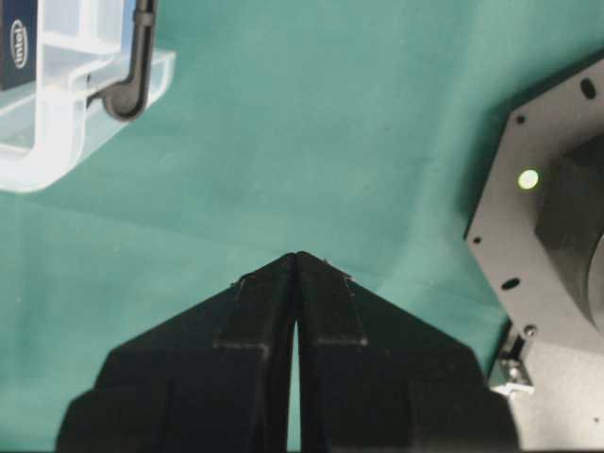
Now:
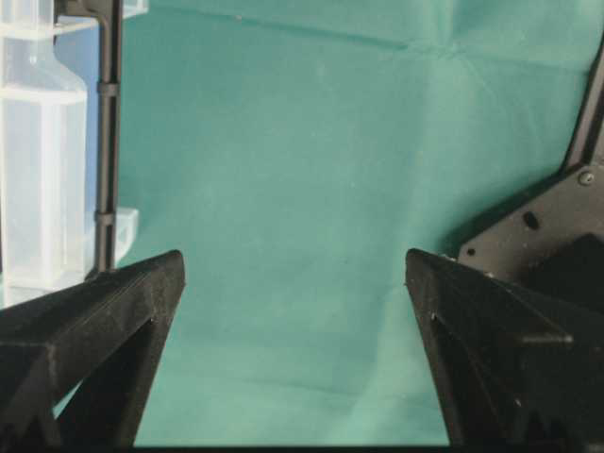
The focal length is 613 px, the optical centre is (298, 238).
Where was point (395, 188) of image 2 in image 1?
[445, 47]
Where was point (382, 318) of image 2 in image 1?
[417, 194]
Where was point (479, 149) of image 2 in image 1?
[541, 8]
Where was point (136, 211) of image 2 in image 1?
[173, 54]
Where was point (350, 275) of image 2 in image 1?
[388, 144]
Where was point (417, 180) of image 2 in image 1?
[470, 40]
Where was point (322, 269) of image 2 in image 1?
[359, 135]
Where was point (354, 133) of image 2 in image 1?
out of view
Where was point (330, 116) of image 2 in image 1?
out of view
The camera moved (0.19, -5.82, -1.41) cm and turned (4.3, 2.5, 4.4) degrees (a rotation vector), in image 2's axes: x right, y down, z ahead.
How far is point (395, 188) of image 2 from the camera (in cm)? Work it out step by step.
In image 1: (445, 47)
Lens distortion: small
Corrected for the turn = (445, 47) rotated by (-4.3, -2.5, -4.4) degrees = (401, 89)
Shift in y = 89 - 188 = -99 px
Pixels from centre = 89 - 238 = -149 px
Depth = (focal length · move down - pixels from centre · move ahead) / shift = (613 · (-5.82) - (-149) · (-1.41)) / (-99) = (-3567.66 - 210.09) / (-99) = -3777.75 / (-99) = 38.2 cm
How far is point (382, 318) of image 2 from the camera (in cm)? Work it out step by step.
In image 1: (417, 194)
Lens distortion: small
Corrected for the turn = (417, 194) rotated by (-4.3, -2.5, -4.4) degrees = (387, 232)
Shift in y = 232 - 318 = -86 px
Pixels from centre = 232 - 238 = -6 px
Depth = (focal length · move down - pixels from centre · move ahead) / shift = (613 · (-5.82) - (-6) · (-1.41)) / (-86) = (-3567.66 - 8.46) / (-86) = -3576.12 / (-86) = 41.6 cm
